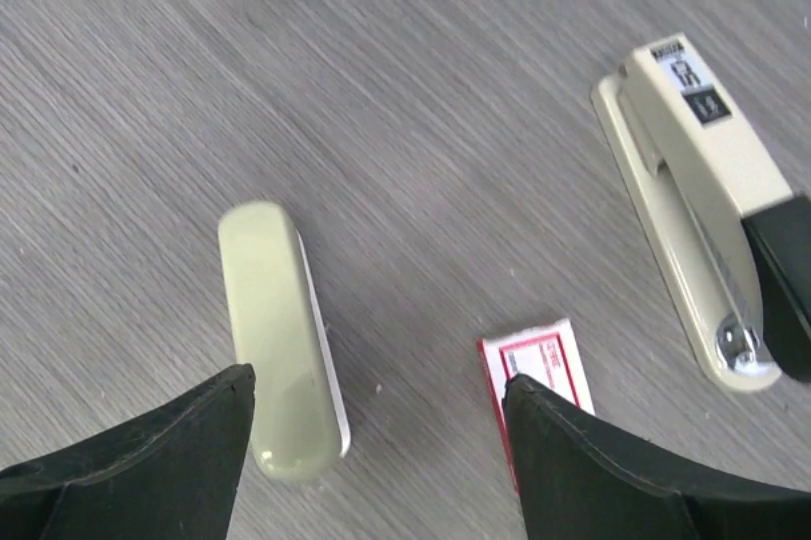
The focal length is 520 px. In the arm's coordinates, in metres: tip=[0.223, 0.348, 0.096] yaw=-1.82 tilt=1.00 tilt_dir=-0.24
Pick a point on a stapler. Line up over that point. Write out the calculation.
Stapler: pixel (726, 226)
Where the gripper would land: (381, 383)
Gap right in the picture ≈ 0.129 m
Gap up in the picture ≈ 0.059 m
Picture right, in the arm's axes = (cos(yaw), sin(yaw)) = (cos(-1.82), sin(-1.82)) = (-0.247, -0.969)
Picture up, in the arm's axes = (-sin(yaw), cos(yaw)) = (0.969, -0.247)
Move = gap right × picture right + gap up × picture up = 0.129 × (-0.247, -0.969) + 0.059 × (0.969, -0.247) = (0.025, -0.140) m
New position = tip + move = (0.223, 0.348) + (0.025, -0.140) = (0.248, 0.208) m
Length of the move = √(0.025² + (-0.140)²) = 0.142 m
Lined up before moving (within 0.02 m)? 0.142 ≥ 0.02, so no
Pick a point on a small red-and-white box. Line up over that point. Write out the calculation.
Small red-and-white box: pixel (542, 352)
Where the gripper would land: (381, 383)
Gap right in the picture ≈ 0.067 m
Gap up in the picture ≈ 0.013 m
Picture right, in the arm's axes = (cos(yaw), sin(yaw)) = (cos(-1.82), sin(-1.82)) = (-0.247, -0.969)
Picture up, in the arm's axes = (-sin(yaw), cos(yaw)) = (0.969, -0.247)
Move = gap right × picture right + gap up × picture up = 0.067 × (-0.247, -0.969) + 0.013 × (0.969, -0.247) = (-0.004, -0.068) m
New position = tip + move = (0.223, 0.348) + (-0.004, -0.068) = (0.219, 0.280) m
Length of the move = √((-0.004)² + (-0.068)²) = 0.068 m
Lined up before moving (within 0.02 m)? 0.068 ≥ 0.02, so no
